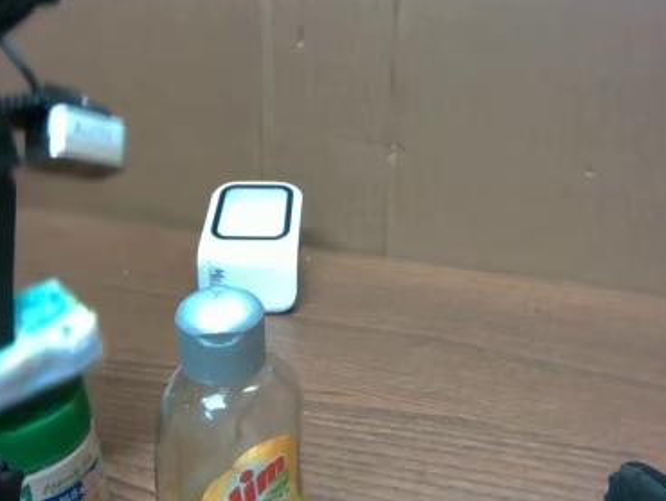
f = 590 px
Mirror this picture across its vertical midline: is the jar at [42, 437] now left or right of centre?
right
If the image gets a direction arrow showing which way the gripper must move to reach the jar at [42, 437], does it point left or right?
left
